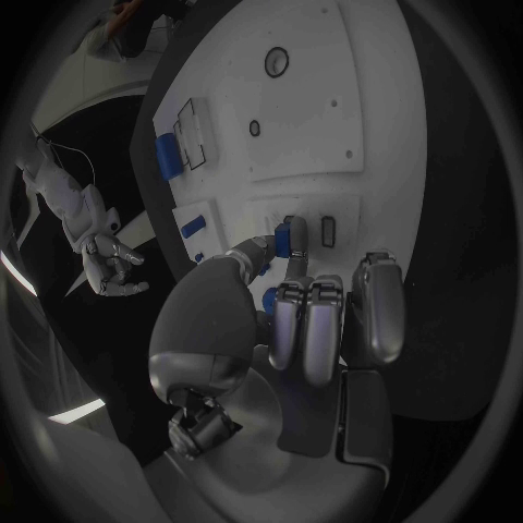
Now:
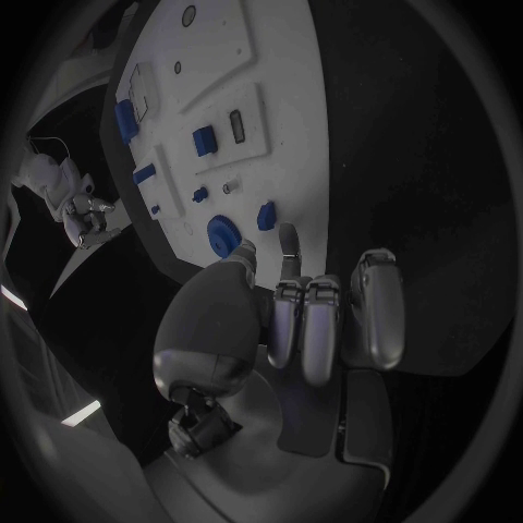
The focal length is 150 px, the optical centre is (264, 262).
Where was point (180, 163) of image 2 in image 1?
[239, 228]
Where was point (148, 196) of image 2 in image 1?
[190, 240]
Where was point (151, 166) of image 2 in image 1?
[201, 218]
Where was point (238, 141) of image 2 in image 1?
[325, 245]
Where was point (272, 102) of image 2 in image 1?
[368, 221]
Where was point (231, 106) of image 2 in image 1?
[326, 210]
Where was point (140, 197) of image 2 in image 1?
[175, 231]
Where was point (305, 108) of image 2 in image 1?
[396, 238]
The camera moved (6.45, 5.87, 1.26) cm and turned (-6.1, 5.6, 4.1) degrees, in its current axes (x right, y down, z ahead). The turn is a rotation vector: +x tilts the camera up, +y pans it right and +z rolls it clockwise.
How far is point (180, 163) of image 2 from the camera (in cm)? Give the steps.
In image 1: (239, 228)
Lens distortion: too large to triangulate
Estimated depth: about 17.8 cm
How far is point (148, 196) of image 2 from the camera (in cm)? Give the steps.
In image 1: (190, 240)
Lens distortion: too large to triangulate
Estimated depth: about 25.0 cm
